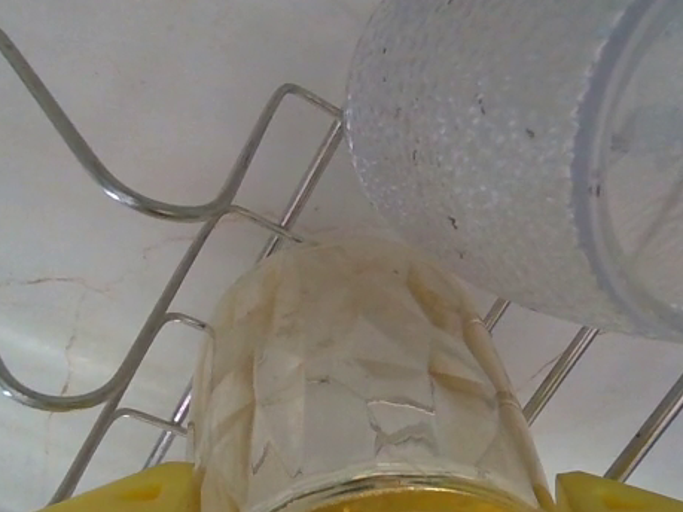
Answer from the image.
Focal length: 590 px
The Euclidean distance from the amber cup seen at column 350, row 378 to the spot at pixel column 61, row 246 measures 0.113 m.
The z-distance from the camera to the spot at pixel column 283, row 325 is 0.107 m.
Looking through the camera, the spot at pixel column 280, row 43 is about 0.157 m away.
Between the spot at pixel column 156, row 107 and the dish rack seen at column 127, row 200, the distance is 0.026 m.
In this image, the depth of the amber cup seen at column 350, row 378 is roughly 0.089 m.
